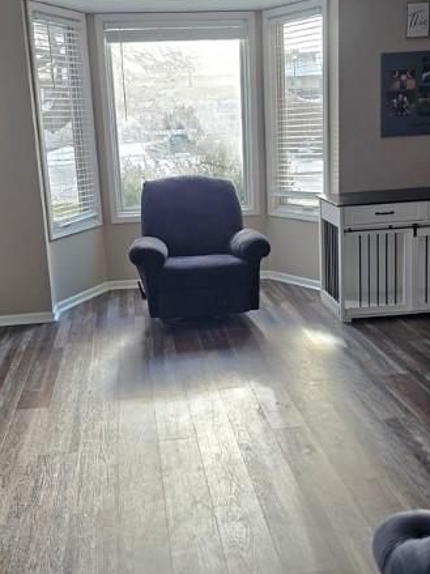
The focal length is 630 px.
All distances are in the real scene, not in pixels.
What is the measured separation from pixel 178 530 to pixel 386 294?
9.45ft

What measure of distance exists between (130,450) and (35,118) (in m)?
2.76

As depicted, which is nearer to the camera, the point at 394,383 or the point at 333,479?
the point at 333,479

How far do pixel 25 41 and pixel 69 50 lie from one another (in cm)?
61

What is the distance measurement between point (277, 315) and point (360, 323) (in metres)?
0.63

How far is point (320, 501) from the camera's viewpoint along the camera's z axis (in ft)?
8.39

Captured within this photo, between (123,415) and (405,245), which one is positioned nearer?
(123,415)

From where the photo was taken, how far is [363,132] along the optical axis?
191 inches

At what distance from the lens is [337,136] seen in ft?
15.9

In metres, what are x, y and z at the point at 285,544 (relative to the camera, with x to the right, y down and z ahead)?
(0.26, 0.93, 2.32)

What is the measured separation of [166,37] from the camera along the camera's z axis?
17.3ft

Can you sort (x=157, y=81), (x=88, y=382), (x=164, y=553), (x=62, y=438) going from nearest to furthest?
1. (x=164, y=553)
2. (x=62, y=438)
3. (x=88, y=382)
4. (x=157, y=81)

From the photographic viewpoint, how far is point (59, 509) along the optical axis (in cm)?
260

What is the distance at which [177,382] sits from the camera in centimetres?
375

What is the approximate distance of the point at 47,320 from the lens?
4.92 meters

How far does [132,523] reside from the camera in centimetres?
248

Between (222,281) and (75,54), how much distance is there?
2.29m

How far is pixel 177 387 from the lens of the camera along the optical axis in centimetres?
368

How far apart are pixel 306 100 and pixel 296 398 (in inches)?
108

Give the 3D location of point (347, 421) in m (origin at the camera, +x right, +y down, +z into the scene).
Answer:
(0.66, 0.67, 3.18)

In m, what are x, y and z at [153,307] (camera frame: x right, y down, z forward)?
(-0.44, 0.15, 4.57)

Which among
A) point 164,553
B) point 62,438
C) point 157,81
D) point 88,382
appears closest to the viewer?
point 164,553

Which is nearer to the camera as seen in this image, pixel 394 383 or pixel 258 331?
pixel 394 383
